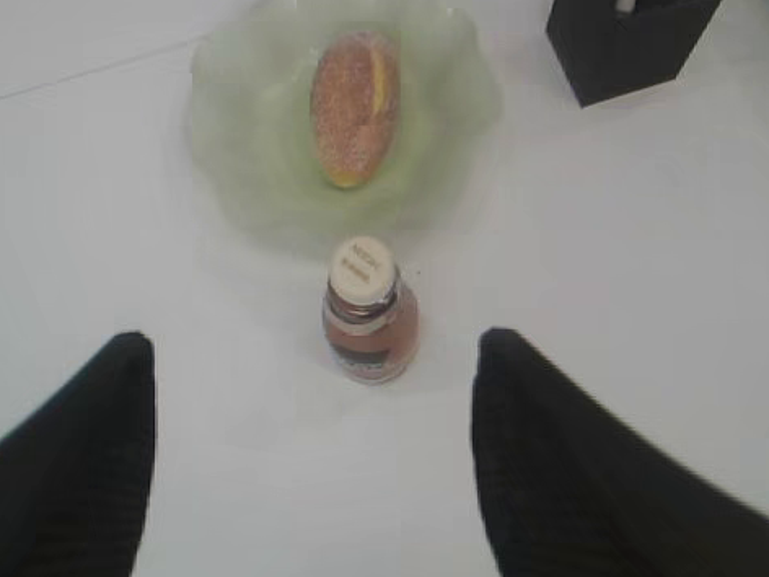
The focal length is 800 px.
- distance from camera to the bread (centimetres): 53.9
- object width the bread (centimetres): 6.0
- the bread span (centimetres): 11.2
- 3D distance between the coffee at column 370, row 317 and the pale green plate at column 240, row 105 (centimetres): 23.6
- the coffee depth value (centimetres): 41.3
